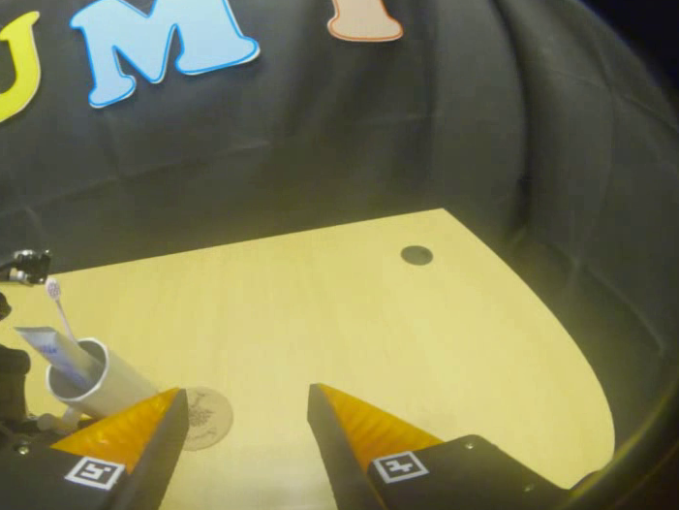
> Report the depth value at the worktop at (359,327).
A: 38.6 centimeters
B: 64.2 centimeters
A: 38.6 centimeters
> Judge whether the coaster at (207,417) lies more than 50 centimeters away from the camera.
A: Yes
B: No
B: No
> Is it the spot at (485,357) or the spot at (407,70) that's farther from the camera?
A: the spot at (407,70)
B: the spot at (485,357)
A: the spot at (407,70)
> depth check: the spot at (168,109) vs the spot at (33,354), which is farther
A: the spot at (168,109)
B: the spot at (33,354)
A: the spot at (168,109)
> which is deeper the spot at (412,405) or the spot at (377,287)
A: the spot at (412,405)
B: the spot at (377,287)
B: the spot at (377,287)
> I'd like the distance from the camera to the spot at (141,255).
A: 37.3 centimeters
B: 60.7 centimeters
B: 60.7 centimeters
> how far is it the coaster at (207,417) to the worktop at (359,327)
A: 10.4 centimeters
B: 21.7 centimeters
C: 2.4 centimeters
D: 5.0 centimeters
B: 21.7 centimeters
